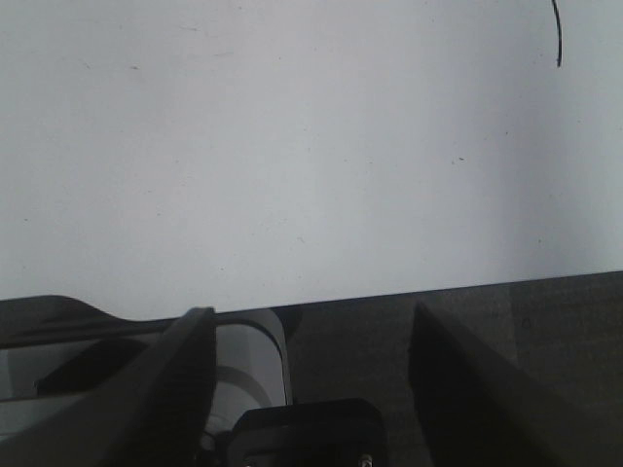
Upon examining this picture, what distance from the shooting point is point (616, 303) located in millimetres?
1002

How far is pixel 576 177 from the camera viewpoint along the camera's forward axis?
12.56 inches

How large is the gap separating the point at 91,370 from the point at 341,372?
2.351 ft

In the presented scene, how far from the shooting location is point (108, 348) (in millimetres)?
332

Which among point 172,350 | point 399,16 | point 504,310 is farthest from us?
point 504,310

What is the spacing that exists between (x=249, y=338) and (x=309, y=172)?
121 mm

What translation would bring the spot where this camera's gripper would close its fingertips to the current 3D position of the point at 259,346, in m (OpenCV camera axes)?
(-0.036, 0.059, 0.216)

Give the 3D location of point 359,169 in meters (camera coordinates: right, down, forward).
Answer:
(0.032, -0.030, 0.317)

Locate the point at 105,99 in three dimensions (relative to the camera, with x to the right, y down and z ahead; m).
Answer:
(-0.130, -0.073, 0.310)

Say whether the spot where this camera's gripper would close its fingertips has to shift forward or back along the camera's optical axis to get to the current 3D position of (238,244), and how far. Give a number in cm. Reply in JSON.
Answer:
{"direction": "forward", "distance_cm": 20.4}

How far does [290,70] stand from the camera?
0.308 m

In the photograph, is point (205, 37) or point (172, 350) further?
point (205, 37)

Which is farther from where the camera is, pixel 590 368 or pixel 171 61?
pixel 590 368

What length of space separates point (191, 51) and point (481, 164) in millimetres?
198

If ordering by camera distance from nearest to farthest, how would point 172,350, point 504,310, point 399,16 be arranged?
point 172,350
point 399,16
point 504,310

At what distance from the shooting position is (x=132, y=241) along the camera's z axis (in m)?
0.324

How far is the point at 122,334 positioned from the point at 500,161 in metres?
0.276

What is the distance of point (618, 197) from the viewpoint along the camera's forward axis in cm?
32.1

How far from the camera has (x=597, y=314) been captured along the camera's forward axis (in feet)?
3.292

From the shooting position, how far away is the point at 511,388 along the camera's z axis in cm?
8.0

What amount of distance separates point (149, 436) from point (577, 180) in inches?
12.58

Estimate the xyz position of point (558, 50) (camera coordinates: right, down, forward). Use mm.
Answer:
(154, -103, 307)

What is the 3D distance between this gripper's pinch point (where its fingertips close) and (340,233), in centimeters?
20.4

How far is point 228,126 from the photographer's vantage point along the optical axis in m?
0.313

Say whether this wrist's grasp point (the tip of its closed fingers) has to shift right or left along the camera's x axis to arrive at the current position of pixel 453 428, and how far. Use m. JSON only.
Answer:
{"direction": "right", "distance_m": 0.027}

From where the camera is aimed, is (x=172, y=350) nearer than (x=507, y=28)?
Yes

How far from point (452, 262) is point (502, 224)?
4.1 cm
